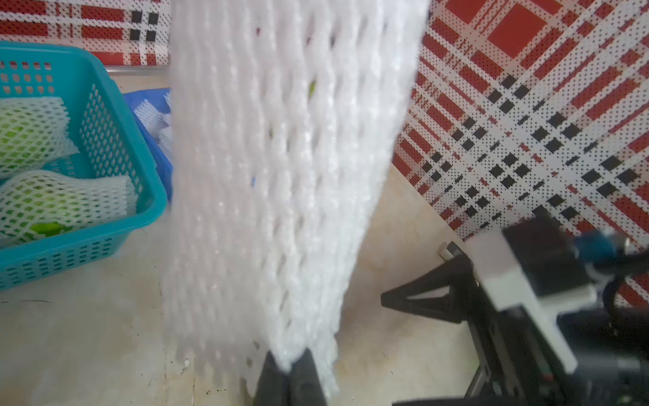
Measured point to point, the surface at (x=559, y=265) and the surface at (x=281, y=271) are 15 centimetres apart.
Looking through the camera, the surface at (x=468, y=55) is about 69 centimetres away.
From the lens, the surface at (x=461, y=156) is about 75 centimetres away.
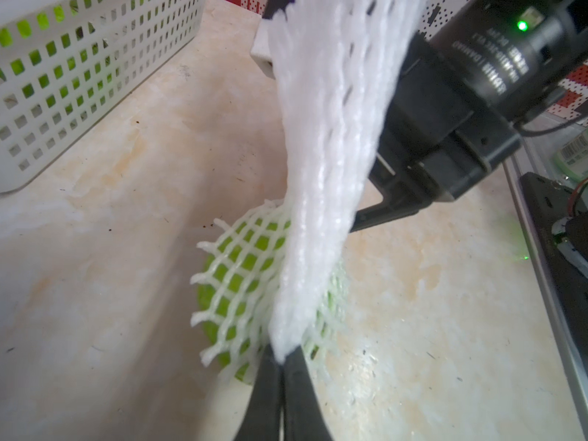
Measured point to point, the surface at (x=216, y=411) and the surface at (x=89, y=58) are 22 centimetres apart.
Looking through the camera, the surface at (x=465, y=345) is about 19 centimetres away.
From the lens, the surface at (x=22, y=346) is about 12 centimetres away.
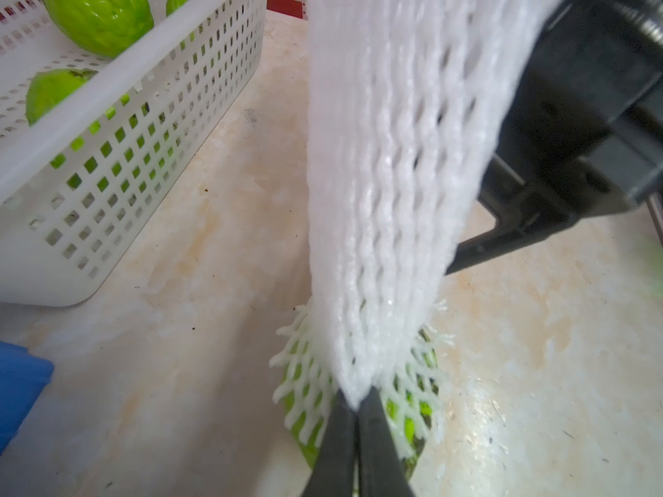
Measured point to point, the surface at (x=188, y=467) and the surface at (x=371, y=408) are 12 centimetres apart.
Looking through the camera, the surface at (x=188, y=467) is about 15 centimetres away.
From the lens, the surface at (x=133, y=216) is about 19 centimetres away.
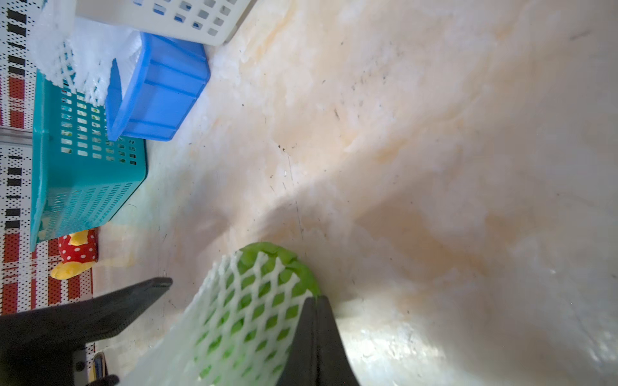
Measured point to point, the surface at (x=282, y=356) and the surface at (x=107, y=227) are 60 centimetres apart.
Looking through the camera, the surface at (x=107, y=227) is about 49 centimetres away.
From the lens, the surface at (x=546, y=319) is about 8 centimetres away.
